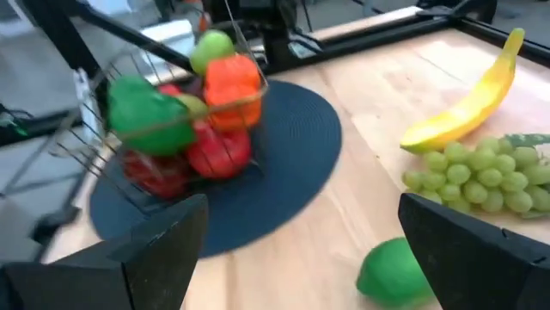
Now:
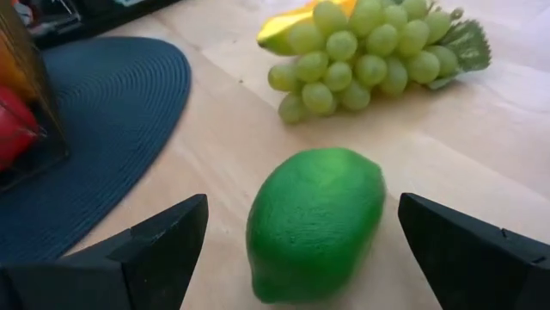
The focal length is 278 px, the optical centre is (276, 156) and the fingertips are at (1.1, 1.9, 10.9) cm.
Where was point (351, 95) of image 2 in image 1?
[457, 203]
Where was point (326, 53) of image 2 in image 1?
[445, 176]
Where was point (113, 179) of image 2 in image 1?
[287, 201]
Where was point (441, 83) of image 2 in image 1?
[535, 215]
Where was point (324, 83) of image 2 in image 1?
[439, 193]
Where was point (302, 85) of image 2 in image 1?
[423, 189]
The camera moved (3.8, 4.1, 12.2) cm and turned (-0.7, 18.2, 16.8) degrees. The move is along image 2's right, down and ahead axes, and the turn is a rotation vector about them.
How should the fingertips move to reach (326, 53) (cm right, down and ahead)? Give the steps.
Match in image 1: (445, 176)
Lens distortion: small
With the camera's turn undone = (445, 176) rotated by (0.7, -18.2, -16.8) degrees = (340, 139)
Parallax in y = 139 - 53 = 86 px
Pixels from centre = 139 - 156 = -17 px
Depth = (focal length · move down - pixels from centre · move ahead) / parallax = (278 · 4.1 - (-17) · 12.2) / 86 = (1139.8 - (-207.4)) / 86 = 1347.2 / 86 = 15.7 cm
Right of the camera = (x - centre x) · depth / focal length = (326 - 276) · 15.7 / 278 = 2.8 cm
Down from the camera = (y - centre y) · depth / focal length = (53 - 156) · 15.7 / 278 = -5.8 cm
From the fingertips = (right, down, depth) - fingertips = (2.8, -5.8, 15.7) - (1.1, 1.9, 10.9) = (1.7, -7.7, 4.8) cm
Would the fingertips close on that exact spot? no
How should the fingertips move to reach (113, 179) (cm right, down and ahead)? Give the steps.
Match in image 1: (287, 201)
Lens distortion: small
With the camera's turn undone = (287, 201) rotated by (0.7, -18.2, -16.8) degrees = (211, 207)
Parallax in x = 211 - 113 = 98 px
Pixels from centre = 211 - 276 = -65 px
Depth = (focal length · move right - pixels from centre · move ahead) / parallax = (278 · 3.8 - (-65) · 12.2) / 98 = (1056.4 - (-793)) / 98 = 1849.4 / 98 = 18.9 cm
Right of the camera = (x - centre x) · depth / focal length = (113 - 276) · 18.9 / 278 = -11.1 cm
Down from the camera = (y - centre y) · depth / focal length = (179 - 156) · 18.9 / 278 = 1.6 cm
From the fingertips = (right, down, depth) - fingertips = (-11.1, 1.6, 18.9) - (1.1, 1.9, 10.9) = (-12.2, -0.3, 8.0) cm
Would the fingertips close on that exact spot? no
